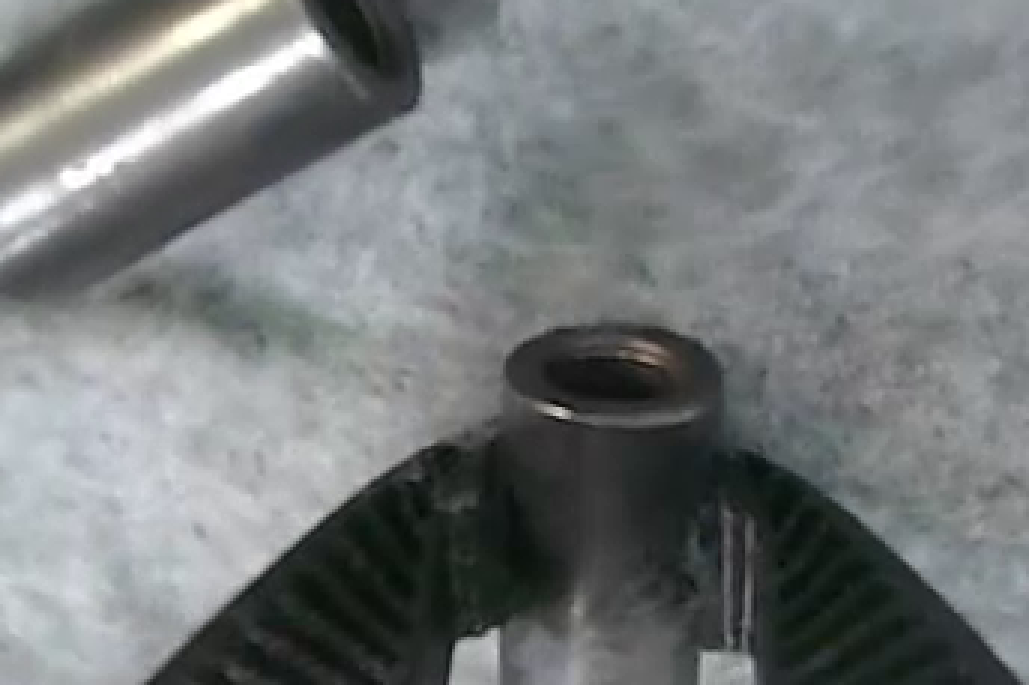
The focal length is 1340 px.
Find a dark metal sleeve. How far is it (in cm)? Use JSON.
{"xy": [255, 52], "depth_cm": 9.2}
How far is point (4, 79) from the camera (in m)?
0.096
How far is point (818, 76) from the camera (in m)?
0.108
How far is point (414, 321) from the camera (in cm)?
11.6
